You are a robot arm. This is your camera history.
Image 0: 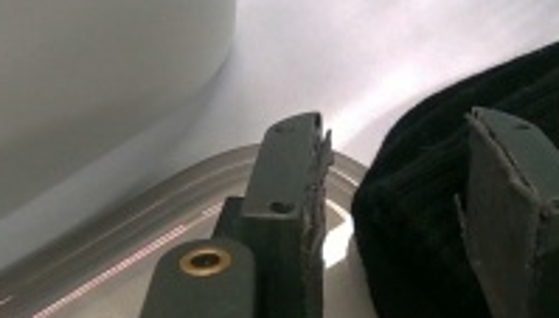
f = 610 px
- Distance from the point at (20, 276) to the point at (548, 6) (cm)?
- 15 cm
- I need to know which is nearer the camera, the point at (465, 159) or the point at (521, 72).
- The point at (465, 159)
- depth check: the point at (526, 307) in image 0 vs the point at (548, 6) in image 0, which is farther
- The point at (548, 6) in image 0
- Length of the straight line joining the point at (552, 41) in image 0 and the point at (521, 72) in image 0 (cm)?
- 3 cm
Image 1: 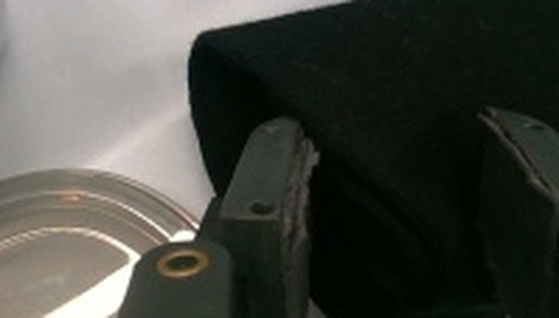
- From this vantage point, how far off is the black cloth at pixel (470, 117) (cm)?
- 10 cm
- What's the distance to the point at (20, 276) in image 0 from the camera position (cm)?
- 13 cm
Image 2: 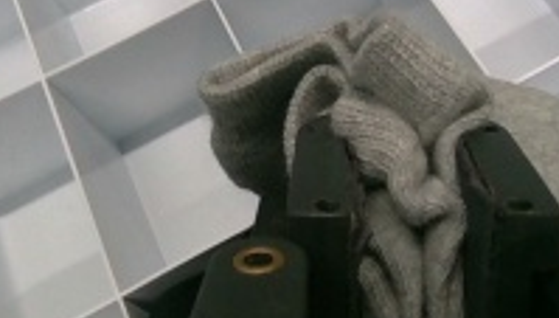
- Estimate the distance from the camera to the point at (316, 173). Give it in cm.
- 9 cm
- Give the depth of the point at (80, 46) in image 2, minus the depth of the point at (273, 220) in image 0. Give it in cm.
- 20 cm
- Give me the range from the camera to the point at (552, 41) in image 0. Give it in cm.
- 16 cm
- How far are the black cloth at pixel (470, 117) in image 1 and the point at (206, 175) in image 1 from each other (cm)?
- 6 cm
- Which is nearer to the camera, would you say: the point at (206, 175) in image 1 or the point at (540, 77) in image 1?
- The point at (540, 77) in image 1
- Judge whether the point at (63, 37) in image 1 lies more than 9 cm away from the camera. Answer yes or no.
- Yes
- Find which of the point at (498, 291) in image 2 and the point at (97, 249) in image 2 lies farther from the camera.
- The point at (97, 249) in image 2
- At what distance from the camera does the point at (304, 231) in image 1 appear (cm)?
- 9 cm
